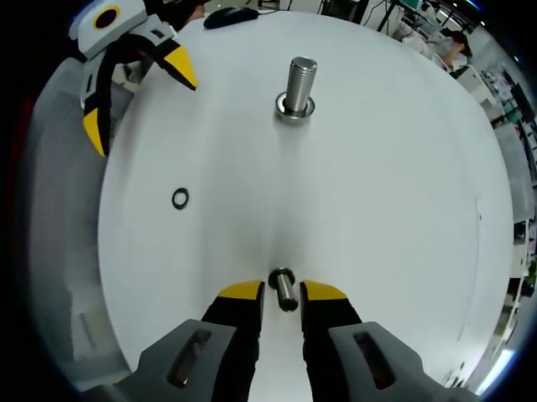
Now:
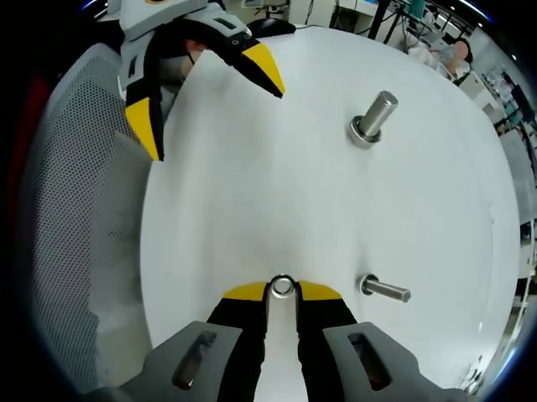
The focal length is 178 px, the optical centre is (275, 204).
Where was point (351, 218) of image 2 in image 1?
[270, 204]
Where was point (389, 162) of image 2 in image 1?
[331, 141]
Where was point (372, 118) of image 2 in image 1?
[295, 91]
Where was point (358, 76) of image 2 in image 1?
[312, 54]
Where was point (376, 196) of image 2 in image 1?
[306, 179]
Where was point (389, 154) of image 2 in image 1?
[332, 131]
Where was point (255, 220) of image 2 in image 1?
[175, 206]
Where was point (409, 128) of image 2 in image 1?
[367, 103]
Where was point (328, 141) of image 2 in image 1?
[254, 122]
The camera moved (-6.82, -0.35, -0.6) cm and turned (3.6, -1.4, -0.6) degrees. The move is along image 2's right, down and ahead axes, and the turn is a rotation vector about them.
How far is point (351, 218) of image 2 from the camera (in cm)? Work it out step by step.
Match in image 1: (270, 204)
Lens distortion: too large to triangulate
Estimated depth ≈ 14.8 cm
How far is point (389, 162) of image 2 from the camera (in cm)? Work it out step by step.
Match in image 1: (331, 141)
Lens distortion: too large to triangulate
Estimated depth ≈ 16.2 cm
